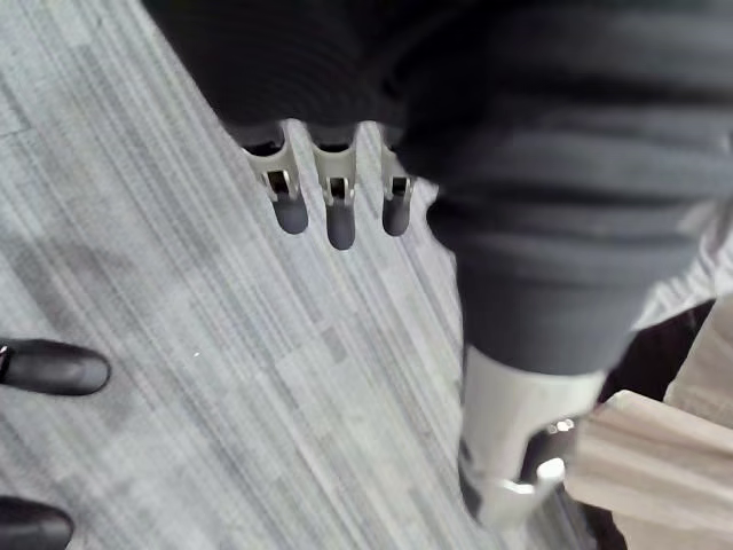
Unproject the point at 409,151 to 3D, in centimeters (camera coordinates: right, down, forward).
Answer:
(0.6, -2.6, 6.7)

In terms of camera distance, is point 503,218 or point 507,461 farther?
point 507,461

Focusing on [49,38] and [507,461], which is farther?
[49,38]

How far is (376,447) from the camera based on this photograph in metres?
0.711

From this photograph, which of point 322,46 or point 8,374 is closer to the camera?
point 322,46

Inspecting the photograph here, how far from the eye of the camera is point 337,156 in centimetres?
14.1

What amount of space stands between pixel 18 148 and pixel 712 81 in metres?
0.699

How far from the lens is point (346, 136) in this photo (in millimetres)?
130

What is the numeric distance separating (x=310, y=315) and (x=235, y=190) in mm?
260

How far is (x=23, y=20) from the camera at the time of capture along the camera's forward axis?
476 mm

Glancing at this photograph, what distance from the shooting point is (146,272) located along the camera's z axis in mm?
537

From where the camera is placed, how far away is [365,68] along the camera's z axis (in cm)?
6.5

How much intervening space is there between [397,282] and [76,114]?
0.612m

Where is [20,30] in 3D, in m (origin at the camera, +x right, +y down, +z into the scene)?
(-0.506, -0.360, 0.473)

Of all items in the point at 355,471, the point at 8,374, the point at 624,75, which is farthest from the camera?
the point at 355,471

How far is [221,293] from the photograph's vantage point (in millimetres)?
583

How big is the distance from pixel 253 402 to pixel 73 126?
1.630ft

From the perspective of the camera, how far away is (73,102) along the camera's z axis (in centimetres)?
50.3

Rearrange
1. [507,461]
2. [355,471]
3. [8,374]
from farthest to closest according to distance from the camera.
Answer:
[355,471]
[8,374]
[507,461]

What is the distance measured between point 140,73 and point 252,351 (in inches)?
18.86

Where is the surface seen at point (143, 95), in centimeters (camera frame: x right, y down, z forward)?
(-37.2, -30.0, 55.1)

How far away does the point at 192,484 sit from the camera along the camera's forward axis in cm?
55.4

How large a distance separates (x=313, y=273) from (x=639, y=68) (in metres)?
0.646
